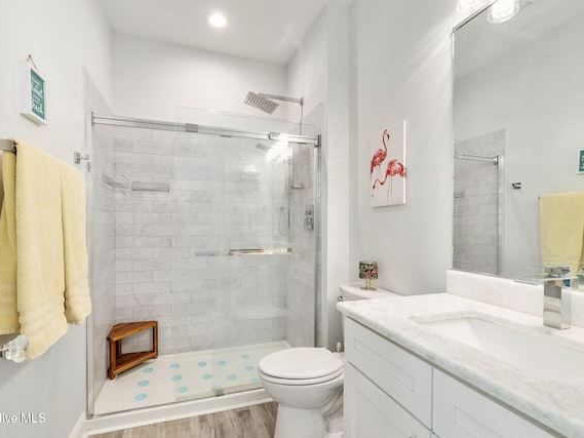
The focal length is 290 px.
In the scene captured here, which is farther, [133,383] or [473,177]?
[133,383]

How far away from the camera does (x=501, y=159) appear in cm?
119

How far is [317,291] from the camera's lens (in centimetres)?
231

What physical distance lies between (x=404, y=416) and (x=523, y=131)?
108 centimetres

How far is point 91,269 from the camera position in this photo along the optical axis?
187cm

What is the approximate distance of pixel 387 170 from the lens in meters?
1.81

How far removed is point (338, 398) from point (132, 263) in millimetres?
2012

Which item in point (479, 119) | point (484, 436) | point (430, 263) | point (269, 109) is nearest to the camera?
point (484, 436)

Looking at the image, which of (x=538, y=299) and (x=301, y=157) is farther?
(x=301, y=157)

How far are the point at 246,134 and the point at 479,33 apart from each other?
150 centimetres

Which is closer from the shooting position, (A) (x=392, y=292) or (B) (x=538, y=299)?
(B) (x=538, y=299)

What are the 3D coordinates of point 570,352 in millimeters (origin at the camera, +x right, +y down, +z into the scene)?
(754, 362, 815)

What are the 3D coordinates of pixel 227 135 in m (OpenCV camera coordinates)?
(-0.50, -0.64, 2.18)

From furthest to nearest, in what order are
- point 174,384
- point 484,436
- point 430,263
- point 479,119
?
1. point 174,384
2. point 430,263
3. point 479,119
4. point 484,436

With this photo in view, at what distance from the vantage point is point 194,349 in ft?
8.35

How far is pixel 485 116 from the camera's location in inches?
49.3

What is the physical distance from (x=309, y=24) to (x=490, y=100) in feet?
5.75

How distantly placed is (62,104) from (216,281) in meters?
1.45

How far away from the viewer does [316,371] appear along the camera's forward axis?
150 cm

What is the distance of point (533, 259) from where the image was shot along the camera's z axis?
1.09 metres

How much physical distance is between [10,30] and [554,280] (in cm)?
198

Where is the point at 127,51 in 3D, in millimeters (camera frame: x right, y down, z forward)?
(-1478, -1505, 2527)

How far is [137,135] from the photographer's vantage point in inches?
99.5
